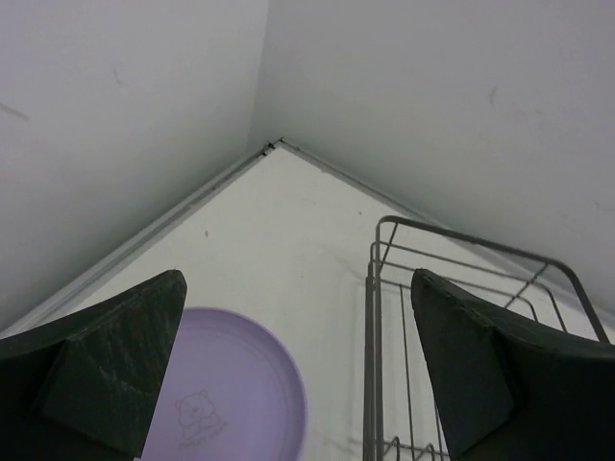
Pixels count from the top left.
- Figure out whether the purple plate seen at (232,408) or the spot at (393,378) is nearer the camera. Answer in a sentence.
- In this photo, of the spot at (393,378) and the purple plate seen at (232,408), the one closer to the camera is the purple plate seen at (232,408).
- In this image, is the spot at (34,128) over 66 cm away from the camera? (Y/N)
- N
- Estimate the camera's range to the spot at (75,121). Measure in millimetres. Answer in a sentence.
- The distance between the lens and the spot at (75,121) is 398 mm.
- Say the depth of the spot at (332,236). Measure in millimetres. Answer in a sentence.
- The camera is separated from the spot at (332,236) by 512 mm.
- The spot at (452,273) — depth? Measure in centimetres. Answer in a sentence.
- Looking through the camera, the spot at (452,273) is about 51.4 cm away.
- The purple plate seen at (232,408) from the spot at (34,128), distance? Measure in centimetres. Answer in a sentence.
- The straight-line distance between the purple plate seen at (232,408) and the spot at (34,128) is 33.1 cm.
